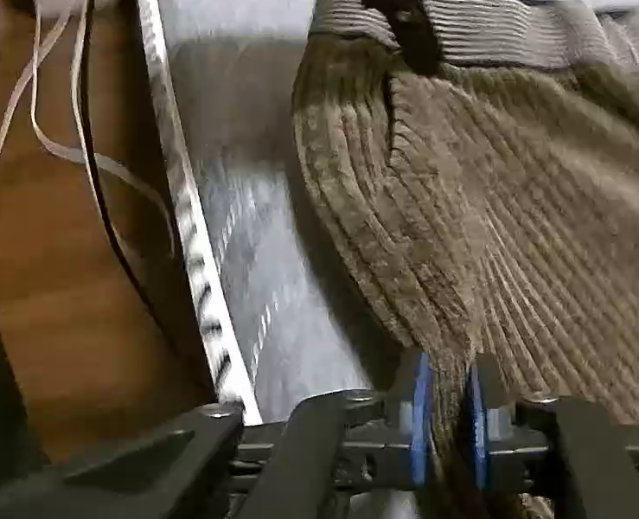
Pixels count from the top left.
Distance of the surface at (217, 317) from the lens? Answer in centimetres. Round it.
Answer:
It's about 27 cm away.
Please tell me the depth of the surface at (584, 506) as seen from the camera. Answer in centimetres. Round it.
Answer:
Looks like 6 cm.
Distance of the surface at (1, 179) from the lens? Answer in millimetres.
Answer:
1124 mm from the camera.
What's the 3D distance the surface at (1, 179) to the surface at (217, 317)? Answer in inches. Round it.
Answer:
Estimated: 41 in.
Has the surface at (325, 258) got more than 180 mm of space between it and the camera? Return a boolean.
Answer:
true
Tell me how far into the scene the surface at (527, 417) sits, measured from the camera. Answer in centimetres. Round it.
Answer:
10 cm or so.
